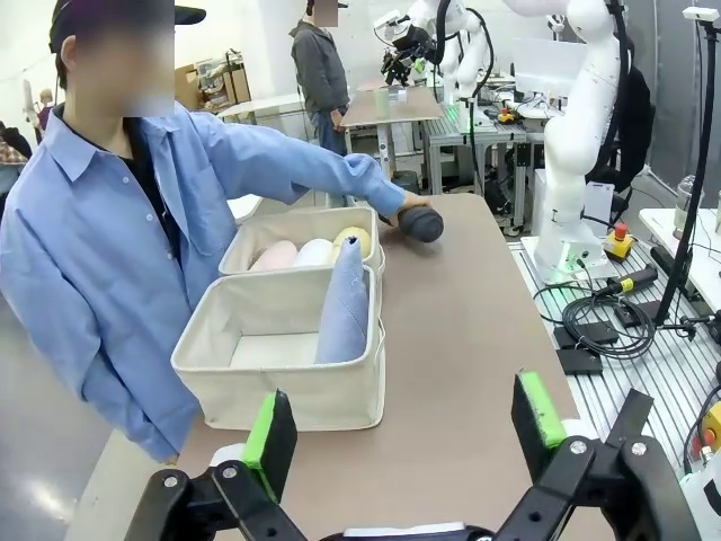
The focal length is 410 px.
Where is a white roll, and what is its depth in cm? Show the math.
Position in the image: (313, 254)
Endpoints: (299, 254), (331, 251)
Span in the image = sqrt((331 - 299)^2 + (254 - 251)^2) = 32 px
True span ≈ 6.8 cm
Distance = focal length * true span / span in the image = 410 * 6.8 / 32 = 87.1 cm
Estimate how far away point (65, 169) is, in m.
0.47
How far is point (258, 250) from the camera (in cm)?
88.6
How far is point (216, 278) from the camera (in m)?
0.75
